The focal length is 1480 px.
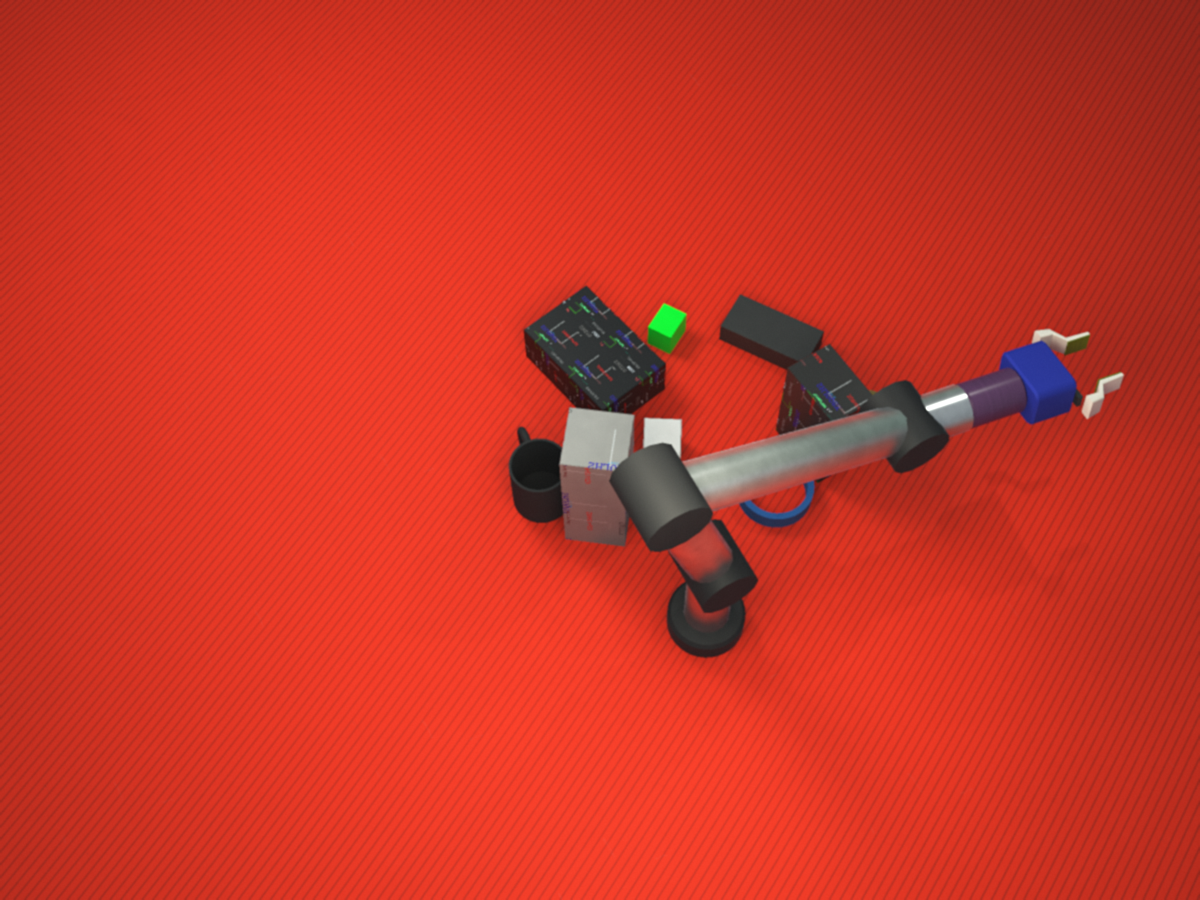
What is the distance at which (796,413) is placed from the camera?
1.752 m

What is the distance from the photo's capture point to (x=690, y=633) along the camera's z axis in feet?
5.505

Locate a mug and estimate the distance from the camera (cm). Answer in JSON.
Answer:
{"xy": [536, 474], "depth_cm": 181.0}

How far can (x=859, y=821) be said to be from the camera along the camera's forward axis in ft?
5.285

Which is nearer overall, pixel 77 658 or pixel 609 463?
pixel 609 463

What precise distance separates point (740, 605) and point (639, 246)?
54.1 cm

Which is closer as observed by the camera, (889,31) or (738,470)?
(738,470)

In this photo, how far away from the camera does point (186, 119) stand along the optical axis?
2084 millimetres

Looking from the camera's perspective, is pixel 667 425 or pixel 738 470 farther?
pixel 667 425

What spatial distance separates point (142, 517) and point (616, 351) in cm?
61.2

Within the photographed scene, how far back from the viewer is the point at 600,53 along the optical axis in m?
2.133

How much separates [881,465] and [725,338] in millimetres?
258

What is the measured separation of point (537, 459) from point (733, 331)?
0.306 metres

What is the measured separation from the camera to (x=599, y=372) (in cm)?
180.7

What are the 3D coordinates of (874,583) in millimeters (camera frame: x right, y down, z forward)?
(324, 158, 1742)

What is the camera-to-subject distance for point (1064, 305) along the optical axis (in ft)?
6.303

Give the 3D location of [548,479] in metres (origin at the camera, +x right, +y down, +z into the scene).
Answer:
(-0.063, 0.036, 1.806)

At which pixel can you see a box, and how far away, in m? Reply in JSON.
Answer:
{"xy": [769, 333], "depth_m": 1.867}

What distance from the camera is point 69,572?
1760 millimetres
